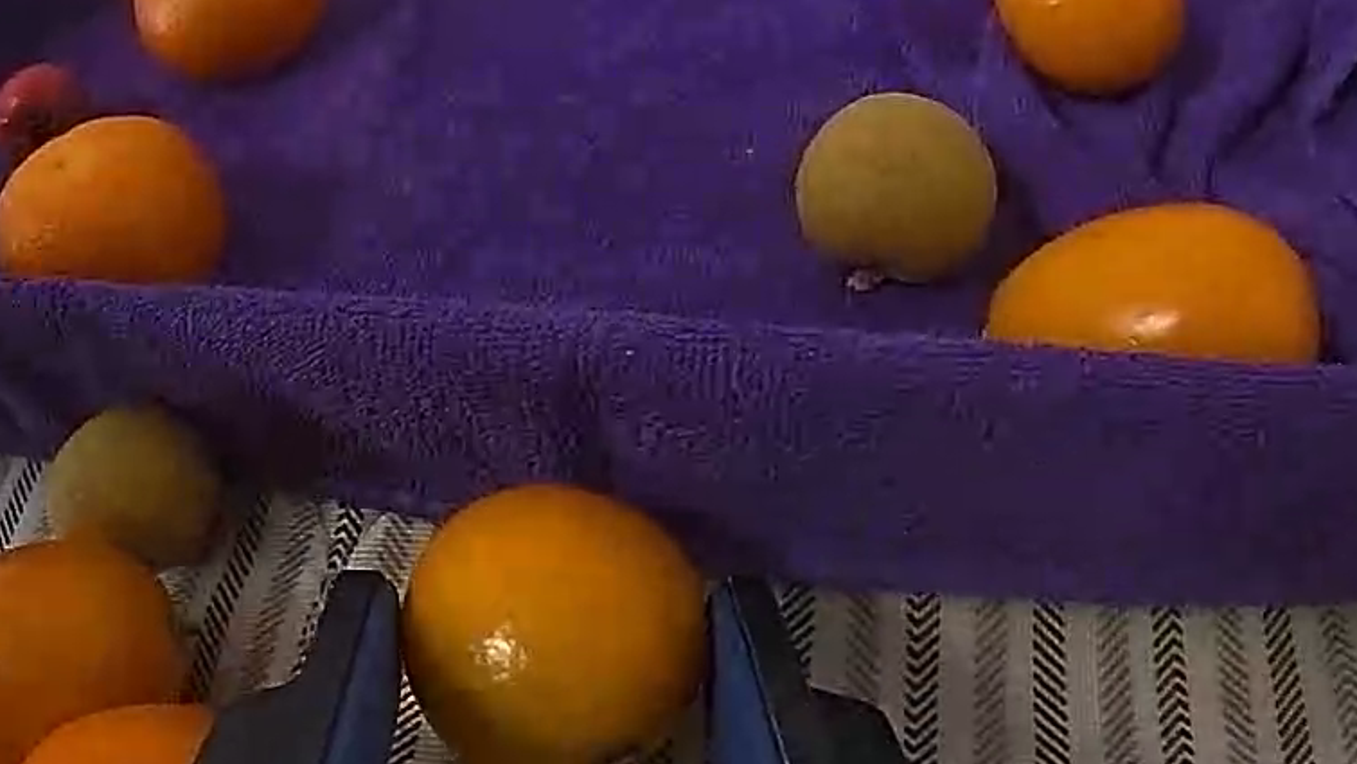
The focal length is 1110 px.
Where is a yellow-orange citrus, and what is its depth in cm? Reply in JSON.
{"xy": [554, 639], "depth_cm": 10.6}
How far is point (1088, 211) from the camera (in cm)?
15.2
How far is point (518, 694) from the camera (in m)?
0.105
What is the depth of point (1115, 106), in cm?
16.3
